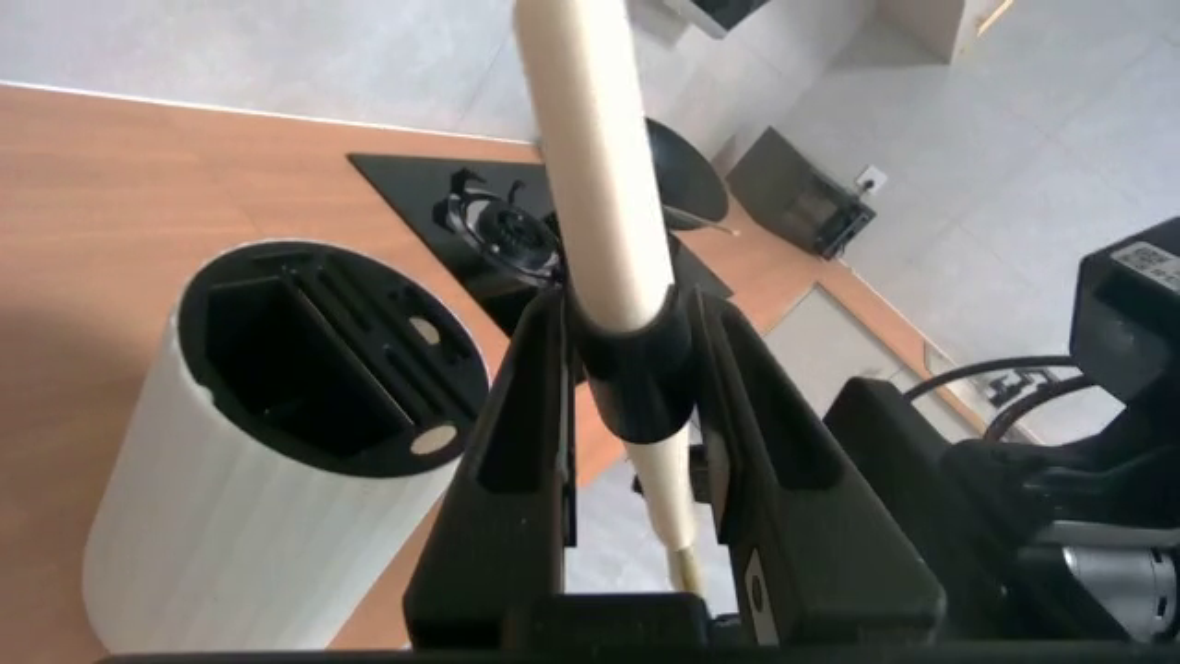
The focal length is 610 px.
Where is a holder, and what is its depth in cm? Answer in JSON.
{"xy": [259, 460], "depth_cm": 22.6}
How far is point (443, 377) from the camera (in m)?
0.29
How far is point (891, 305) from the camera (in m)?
2.10
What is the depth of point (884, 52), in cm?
195.5
